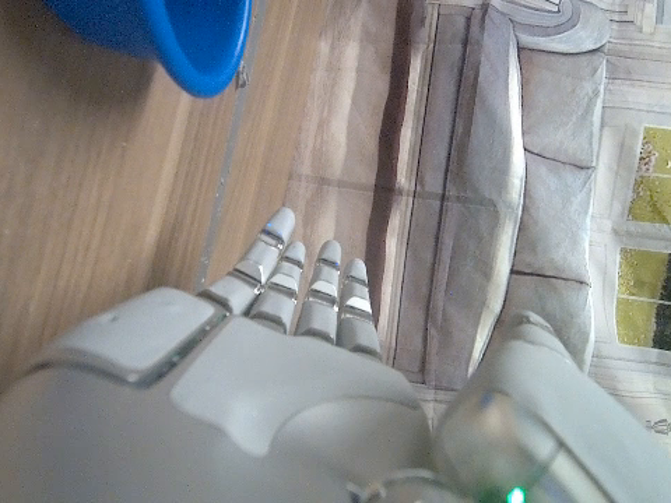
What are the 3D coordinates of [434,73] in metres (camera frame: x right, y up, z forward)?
(0.165, 0.274, 0.526)

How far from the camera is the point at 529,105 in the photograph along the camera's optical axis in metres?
0.53

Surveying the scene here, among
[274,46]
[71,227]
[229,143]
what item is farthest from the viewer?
[274,46]

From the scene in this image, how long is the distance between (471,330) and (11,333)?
53.9 centimetres

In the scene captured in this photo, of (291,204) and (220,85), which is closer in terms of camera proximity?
(220,85)

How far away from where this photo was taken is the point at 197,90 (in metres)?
0.12

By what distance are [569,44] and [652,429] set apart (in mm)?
615

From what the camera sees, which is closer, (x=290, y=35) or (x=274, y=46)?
(x=274, y=46)

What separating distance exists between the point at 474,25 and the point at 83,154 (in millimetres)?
598

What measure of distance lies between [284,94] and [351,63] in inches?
8.06

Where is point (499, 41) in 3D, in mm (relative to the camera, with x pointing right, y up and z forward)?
(271, 320, 520)

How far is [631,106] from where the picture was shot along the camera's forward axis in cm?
53.5

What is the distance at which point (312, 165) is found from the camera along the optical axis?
0.54 meters

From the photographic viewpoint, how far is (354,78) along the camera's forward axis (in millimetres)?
548

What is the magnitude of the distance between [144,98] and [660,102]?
2.520ft

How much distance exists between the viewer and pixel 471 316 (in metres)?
0.51

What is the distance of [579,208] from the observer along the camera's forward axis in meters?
0.53

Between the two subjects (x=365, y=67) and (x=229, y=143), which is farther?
(x=365, y=67)

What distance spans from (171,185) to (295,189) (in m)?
0.35

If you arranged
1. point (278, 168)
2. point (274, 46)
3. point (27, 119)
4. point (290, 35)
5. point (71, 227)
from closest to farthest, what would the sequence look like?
point (27, 119) < point (71, 227) < point (274, 46) < point (290, 35) < point (278, 168)

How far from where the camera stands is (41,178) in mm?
109

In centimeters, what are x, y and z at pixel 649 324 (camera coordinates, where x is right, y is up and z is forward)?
(54.1, -11.8, 52.5)

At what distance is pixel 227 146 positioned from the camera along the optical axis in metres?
0.26
